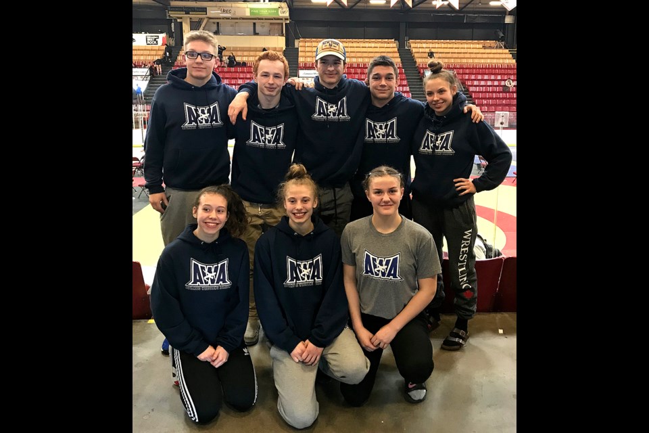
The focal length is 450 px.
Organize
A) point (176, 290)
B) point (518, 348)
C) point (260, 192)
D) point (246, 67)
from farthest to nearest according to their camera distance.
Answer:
point (246, 67) > point (260, 192) > point (176, 290) > point (518, 348)

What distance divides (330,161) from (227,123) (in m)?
0.68

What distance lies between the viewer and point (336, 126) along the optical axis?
2.80 meters

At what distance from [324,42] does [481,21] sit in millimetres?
23256

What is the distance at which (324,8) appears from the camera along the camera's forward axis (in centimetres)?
2205

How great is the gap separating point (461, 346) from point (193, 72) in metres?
2.36

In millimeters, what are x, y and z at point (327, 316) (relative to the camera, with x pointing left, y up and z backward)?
(-16, -523, -2324)

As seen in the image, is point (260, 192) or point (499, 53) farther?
point (499, 53)

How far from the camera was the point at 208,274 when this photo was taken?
7.64 ft

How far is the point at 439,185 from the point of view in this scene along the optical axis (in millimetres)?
2730

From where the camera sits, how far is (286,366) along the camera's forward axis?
7.29 feet

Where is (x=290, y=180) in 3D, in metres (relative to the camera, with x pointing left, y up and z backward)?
(0.18, 0.19, -2.40)

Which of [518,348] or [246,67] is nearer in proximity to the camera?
[518,348]

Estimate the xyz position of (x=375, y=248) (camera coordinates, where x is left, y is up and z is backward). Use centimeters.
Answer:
(-27, -17, -236)

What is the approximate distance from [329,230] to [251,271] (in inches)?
32.8

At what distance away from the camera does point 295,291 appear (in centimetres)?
237

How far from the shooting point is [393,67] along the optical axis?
2.75 meters

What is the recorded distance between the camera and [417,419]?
7.07 ft

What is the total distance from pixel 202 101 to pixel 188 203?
2.08 feet

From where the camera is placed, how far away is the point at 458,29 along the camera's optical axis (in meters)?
23.1

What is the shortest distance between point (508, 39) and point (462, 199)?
76.9 ft

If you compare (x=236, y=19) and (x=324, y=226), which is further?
(x=236, y=19)

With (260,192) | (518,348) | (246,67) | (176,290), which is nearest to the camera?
(518,348)
